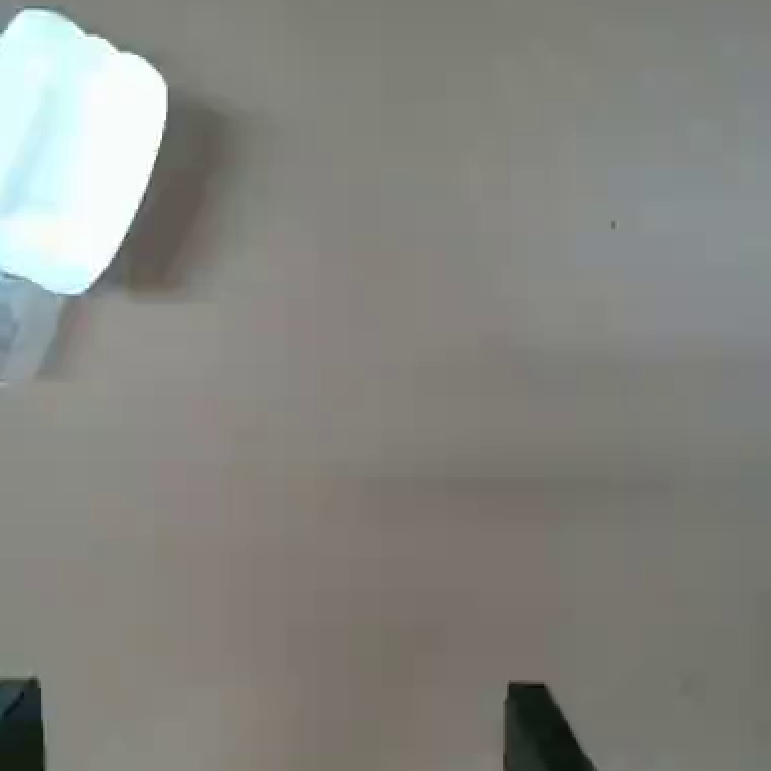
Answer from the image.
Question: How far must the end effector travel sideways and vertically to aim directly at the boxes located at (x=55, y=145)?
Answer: left: 15.9 centimeters, up: 18.8 centimeters

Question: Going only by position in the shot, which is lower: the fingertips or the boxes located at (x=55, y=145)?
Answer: the fingertips

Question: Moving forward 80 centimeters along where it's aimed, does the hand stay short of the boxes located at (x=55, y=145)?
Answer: nope

